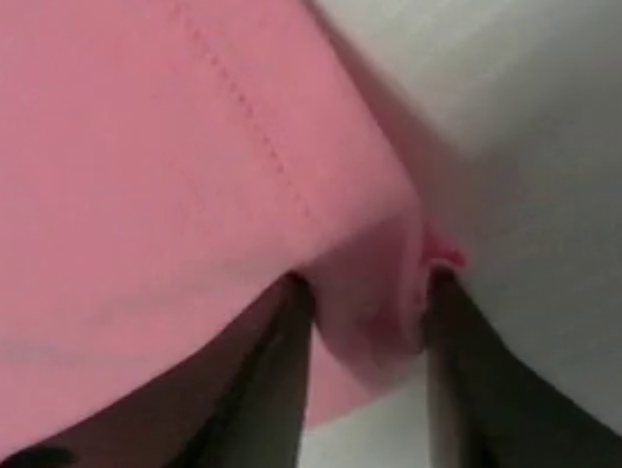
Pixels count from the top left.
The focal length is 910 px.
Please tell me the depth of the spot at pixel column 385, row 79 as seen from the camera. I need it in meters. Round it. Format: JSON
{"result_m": 0.13}
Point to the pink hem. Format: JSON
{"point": [374, 289]}
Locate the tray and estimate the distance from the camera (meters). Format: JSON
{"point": null, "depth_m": null}
